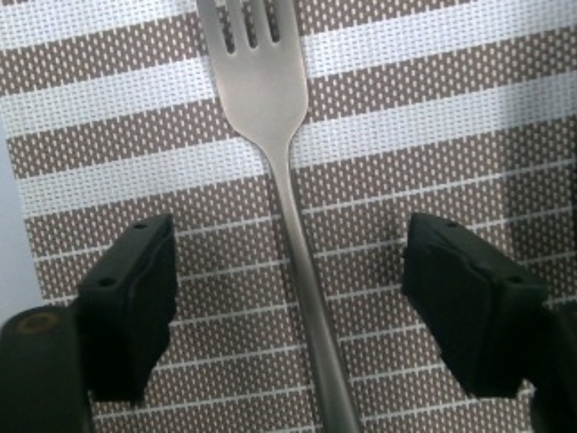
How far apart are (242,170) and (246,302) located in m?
0.038

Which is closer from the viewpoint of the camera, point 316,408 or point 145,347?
point 145,347

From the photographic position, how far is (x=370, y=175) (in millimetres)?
110

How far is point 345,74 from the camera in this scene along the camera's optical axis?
10.6cm

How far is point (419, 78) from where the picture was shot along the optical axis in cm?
10.7

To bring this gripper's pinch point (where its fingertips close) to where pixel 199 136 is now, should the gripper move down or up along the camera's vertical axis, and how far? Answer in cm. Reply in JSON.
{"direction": "up", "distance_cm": 2.8}

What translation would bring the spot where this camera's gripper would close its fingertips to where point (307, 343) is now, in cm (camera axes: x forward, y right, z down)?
(0.1, 0.6, 3.0)

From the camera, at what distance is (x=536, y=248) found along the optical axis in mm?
115

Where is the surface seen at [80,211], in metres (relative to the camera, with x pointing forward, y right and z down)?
(0.106, -0.059, -0.001)

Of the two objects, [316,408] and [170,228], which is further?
[316,408]

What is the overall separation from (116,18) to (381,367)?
12.2cm

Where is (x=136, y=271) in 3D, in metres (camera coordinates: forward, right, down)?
(0.068, -0.027, 0.010)

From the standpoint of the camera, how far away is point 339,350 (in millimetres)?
115

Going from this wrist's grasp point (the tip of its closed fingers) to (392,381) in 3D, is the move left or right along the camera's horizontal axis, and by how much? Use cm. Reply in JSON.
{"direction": "right", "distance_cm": 3.1}

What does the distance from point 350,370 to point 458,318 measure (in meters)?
0.052

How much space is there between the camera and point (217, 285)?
11.2 centimetres

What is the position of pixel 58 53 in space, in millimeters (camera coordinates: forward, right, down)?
(100, -62, -44)

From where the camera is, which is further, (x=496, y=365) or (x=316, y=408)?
(x=316, y=408)

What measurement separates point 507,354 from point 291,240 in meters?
0.056

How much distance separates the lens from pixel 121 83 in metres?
0.102

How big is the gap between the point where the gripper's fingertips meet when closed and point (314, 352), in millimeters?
33

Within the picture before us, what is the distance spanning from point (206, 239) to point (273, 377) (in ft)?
0.153

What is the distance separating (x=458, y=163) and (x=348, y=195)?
0.031 m

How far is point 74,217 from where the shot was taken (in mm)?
107

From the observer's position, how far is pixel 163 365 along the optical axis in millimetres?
115
